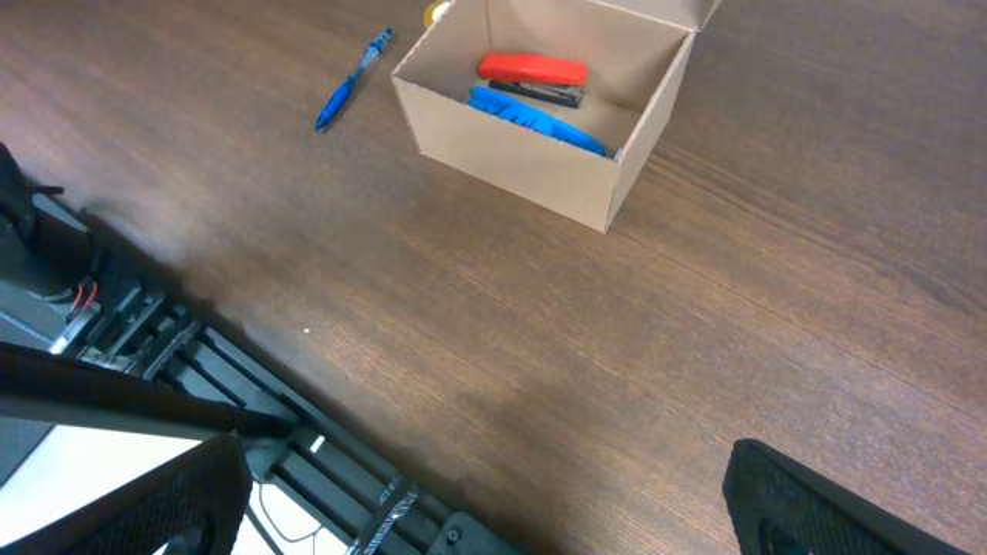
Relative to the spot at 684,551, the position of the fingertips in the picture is higher.
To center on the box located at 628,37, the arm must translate right.
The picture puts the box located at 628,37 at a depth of 41 centimetres.
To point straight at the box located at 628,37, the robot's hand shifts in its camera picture up.
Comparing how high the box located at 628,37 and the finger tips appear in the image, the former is higher.
